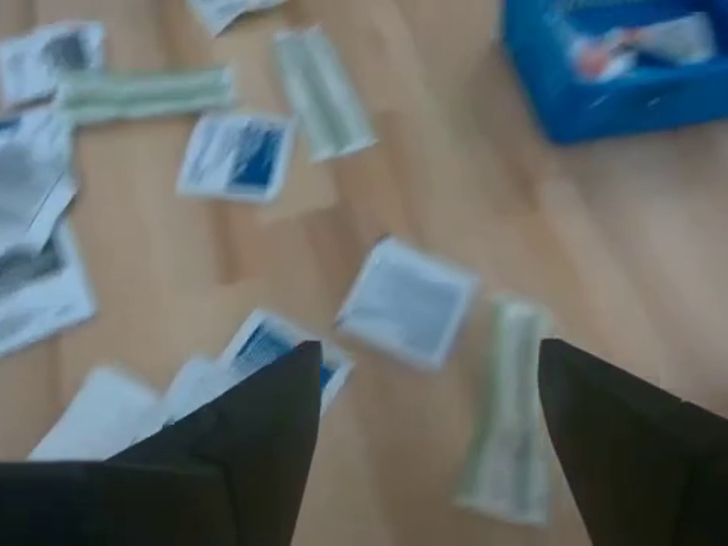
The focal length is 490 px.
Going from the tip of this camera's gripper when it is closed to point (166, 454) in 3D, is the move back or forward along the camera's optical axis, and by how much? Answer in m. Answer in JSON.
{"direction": "back", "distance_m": 0.049}

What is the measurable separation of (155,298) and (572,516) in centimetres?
19.6

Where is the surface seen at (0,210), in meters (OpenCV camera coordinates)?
(-0.168, -0.029, 0.235)

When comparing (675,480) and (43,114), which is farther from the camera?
(43,114)

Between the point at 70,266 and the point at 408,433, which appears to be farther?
the point at 70,266

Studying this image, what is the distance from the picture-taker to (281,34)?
287mm

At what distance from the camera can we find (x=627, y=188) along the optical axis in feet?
0.814

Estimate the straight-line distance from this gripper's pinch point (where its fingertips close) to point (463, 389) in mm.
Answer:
106

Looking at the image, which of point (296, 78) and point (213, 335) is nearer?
point (213, 335)

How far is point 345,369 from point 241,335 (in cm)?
4.7

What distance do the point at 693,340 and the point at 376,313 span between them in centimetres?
14.6

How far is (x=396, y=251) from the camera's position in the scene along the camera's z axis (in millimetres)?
231

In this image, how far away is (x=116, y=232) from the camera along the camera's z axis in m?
0.234

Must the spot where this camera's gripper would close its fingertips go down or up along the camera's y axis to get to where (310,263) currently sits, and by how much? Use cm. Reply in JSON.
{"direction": "up", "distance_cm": 2.4}

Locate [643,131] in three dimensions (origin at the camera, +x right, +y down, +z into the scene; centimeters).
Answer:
(15.2, -7.7, 25.8)

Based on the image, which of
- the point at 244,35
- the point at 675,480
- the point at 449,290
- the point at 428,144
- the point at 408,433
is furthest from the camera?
the point at 244,35

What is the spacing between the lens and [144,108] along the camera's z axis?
10.28 inches

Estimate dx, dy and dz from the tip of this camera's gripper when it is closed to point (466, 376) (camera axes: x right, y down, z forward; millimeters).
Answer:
(28, 25, 100)

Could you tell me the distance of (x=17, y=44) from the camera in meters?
0.278

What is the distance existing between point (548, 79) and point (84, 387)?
252 millimetres

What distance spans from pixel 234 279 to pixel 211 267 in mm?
12

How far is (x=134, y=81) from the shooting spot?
10.56 inches

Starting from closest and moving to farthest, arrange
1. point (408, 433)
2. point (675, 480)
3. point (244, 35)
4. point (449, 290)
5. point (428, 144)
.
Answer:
point (675, 480)
point (408, 433)
point (449, 290)
point (428, 144)
point (244, 35)

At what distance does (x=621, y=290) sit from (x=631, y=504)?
177 millimetres

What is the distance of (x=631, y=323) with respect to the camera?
219 mm

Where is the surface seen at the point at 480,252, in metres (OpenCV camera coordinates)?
(0.056, -0.010, 0.232)

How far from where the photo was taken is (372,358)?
0.211 m
